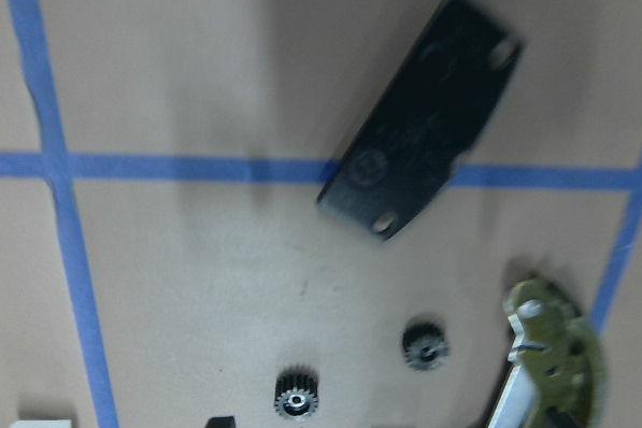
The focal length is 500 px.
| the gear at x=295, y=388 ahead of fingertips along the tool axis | 0.078 m. |
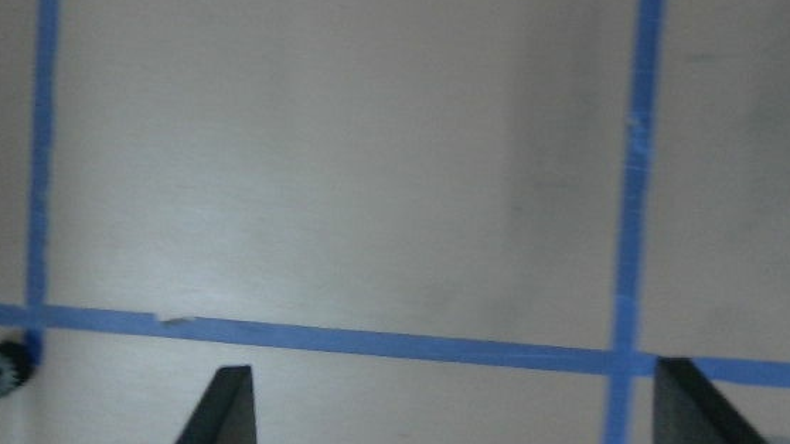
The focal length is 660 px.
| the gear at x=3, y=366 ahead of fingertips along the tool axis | 0.110 m. |
